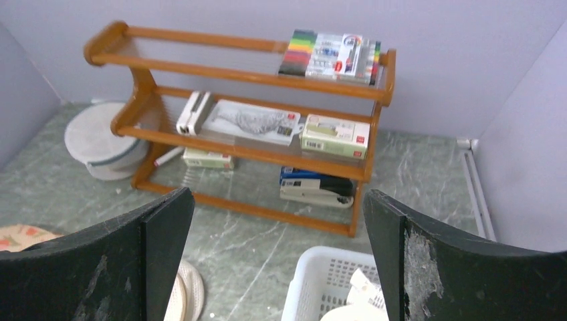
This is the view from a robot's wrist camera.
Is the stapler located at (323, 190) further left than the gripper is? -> no
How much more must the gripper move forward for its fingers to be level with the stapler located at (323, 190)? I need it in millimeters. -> About 242 millimeters.
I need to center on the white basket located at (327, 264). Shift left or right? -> Right, no doubt.
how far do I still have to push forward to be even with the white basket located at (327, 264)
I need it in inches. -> Around 3.5 inches to go.
